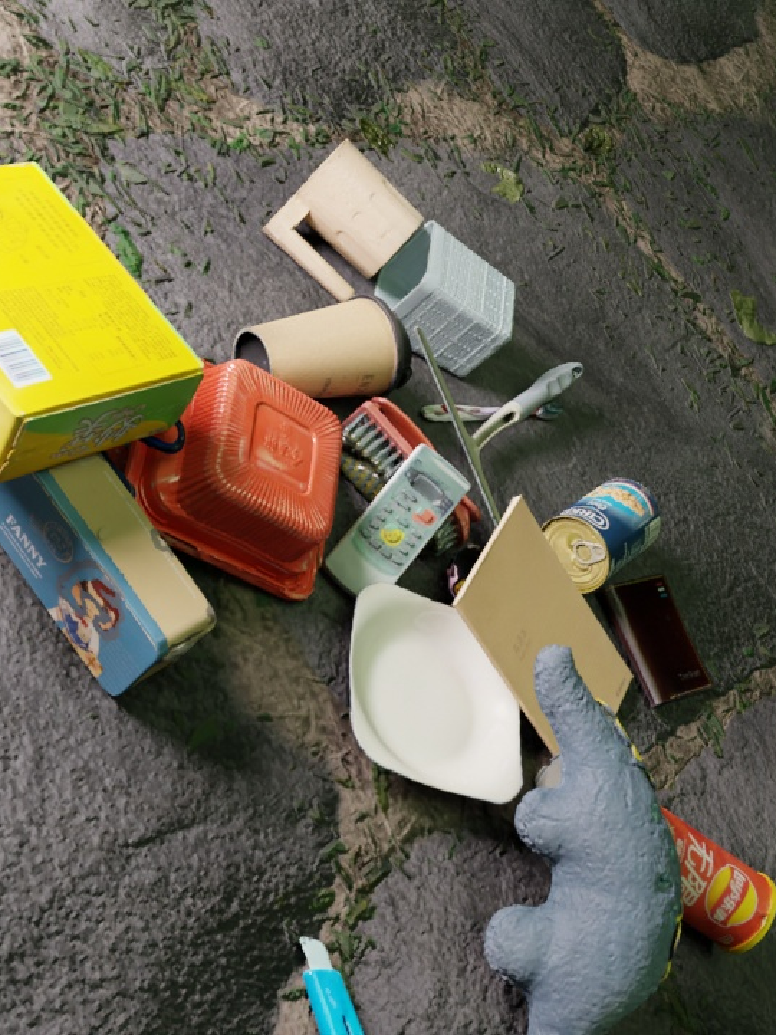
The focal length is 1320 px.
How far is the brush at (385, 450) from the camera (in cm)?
112.2
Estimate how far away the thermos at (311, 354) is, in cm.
112.0
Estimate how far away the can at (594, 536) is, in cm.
122.7
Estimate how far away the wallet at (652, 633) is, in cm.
124.9
